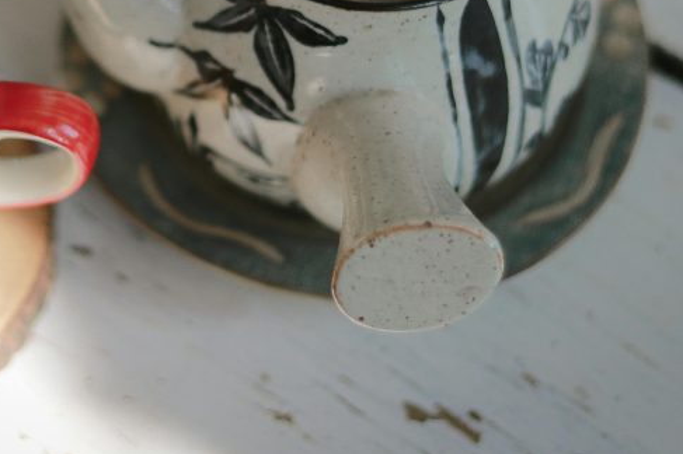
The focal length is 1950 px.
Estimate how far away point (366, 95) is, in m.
0.429
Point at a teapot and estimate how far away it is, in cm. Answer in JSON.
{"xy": [347, 51], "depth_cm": 42.5}
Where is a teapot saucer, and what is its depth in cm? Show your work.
Position in the image: (307, 243)
Edges: (114, 196), (640, 131)
Size in the image = sqrt((640 - 114)^2 + (196 - 131)^2) = 530 px
Actual size: about 13.5 cm
Depth = focal length * actual size / size in the image = 1950 * 13.5 / 530 = 49.7 cm
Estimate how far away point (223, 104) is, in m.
0.454
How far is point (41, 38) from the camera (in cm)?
53.6
